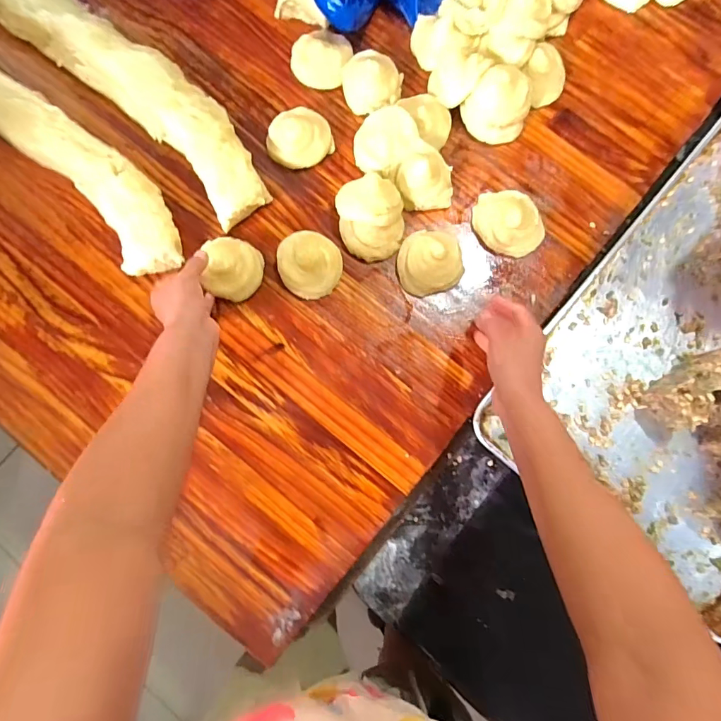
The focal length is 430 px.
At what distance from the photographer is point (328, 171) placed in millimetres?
589

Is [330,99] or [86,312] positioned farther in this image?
[330,99]

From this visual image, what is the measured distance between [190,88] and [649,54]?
63.4 centimetres

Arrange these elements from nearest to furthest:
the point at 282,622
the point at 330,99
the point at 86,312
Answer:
the point at 282,622
the point at 86,312
the point at 330,99

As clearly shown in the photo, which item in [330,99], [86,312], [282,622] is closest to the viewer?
[282,622]

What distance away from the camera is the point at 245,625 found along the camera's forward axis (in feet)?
1.579

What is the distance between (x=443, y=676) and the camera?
0.519 metres

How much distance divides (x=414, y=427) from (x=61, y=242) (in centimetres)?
51.7

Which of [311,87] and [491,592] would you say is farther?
[311,87]

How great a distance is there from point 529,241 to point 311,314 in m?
0.297

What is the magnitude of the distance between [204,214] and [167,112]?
0.428ft

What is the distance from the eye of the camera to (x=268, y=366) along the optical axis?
538mm

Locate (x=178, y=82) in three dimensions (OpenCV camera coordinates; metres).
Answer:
(-0.233, -0.352, 0.554)

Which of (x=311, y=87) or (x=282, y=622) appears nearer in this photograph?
(x=282, y=622)

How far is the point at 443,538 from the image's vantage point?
1.844 feet

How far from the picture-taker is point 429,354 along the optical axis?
21.53 inches

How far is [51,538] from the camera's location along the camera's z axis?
0.834 ft

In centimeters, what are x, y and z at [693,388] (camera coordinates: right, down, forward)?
(40.4, 3.5, 53.2)

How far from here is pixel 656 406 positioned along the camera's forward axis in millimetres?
569

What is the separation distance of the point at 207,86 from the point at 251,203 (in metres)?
0.204

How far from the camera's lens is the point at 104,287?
1.817 feet

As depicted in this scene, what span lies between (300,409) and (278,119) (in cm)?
37.8

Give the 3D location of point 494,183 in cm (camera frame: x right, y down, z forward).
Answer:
(17.9, -23.6, 59.1)
